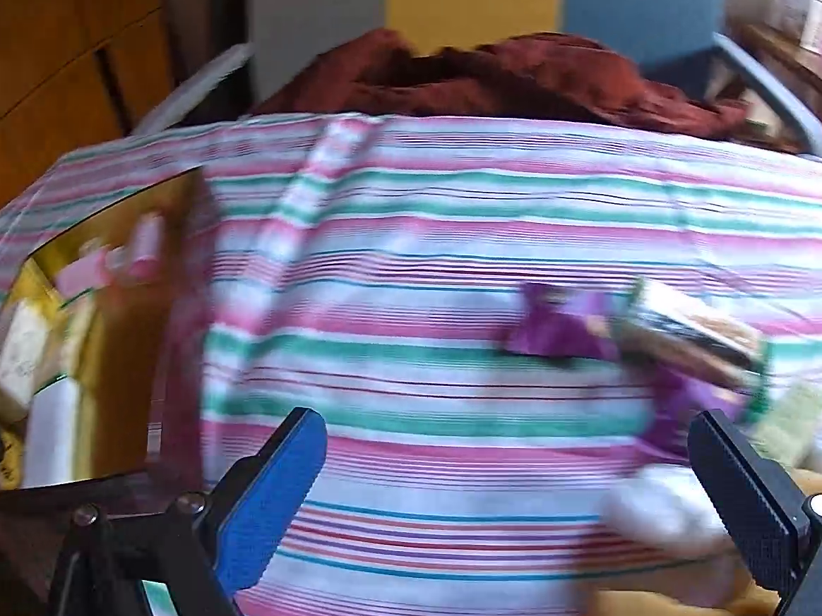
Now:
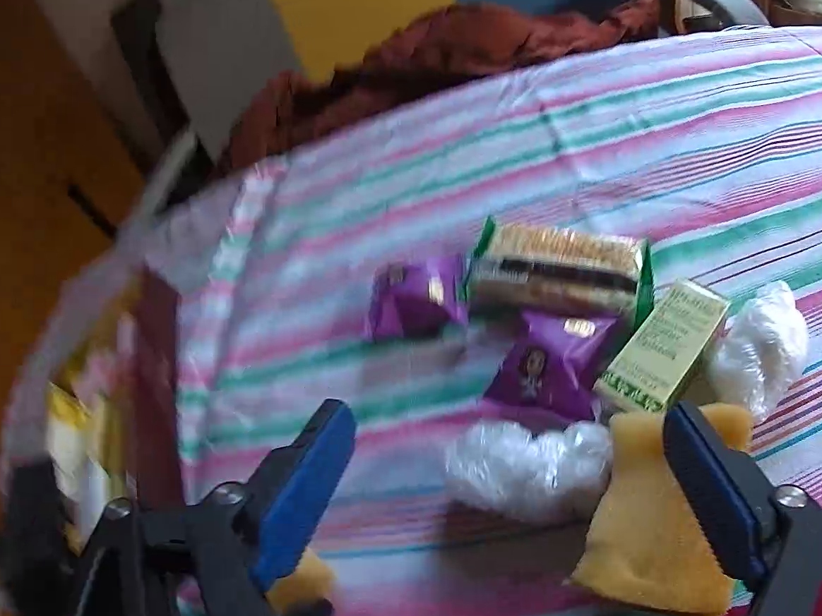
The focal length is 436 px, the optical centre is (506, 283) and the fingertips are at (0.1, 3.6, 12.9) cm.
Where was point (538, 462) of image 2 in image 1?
[703, 505]
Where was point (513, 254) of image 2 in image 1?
[662, 311]
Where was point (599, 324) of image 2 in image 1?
[733, 395]
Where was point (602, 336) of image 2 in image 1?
[739, 406]
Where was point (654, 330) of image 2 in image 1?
[780, 410]
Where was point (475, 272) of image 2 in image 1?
[629, 318]
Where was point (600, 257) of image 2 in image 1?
[732, 337]
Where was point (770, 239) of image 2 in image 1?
out of view
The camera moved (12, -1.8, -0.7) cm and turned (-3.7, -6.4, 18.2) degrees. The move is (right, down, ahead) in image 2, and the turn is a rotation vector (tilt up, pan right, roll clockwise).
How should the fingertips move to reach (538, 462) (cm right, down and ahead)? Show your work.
In image 1: (703, 505)
Lens distortion: too large to triangulate
Depth by eye ~ 15.8 cm
Right of the camera ~ 1.2 cm
Down from the camera ~ 6.9 cm
Offset = (right, down, depth) - fingertips = (1.2, 6.9, 15.8) - (0.1, 3.6, 12.9) = (1.1, 3.3, 2.9) cm
Between the fingers? no
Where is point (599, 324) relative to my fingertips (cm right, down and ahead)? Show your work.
In image 1: (733, 395)
Lens distortion: too large to triangulate
Depth by eye ~ 21.0 cm
Right of the camera ~ 4.6 cm
Down from the camera ~ 2.1 cm
Offset = (right, down, depth) - fingertips = (4.6, 2.1, 21.0) - (0.1, 3.6, 12.9) = (4.5, -1.5, 8.1) cm
Between the fingers? no
